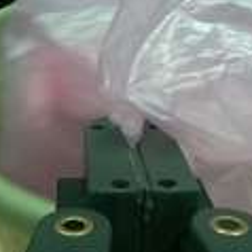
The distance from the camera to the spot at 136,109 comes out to 11.7 cm.
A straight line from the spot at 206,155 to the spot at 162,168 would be 2.8 cm long.
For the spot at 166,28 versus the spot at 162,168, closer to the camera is the spot at 162,168.
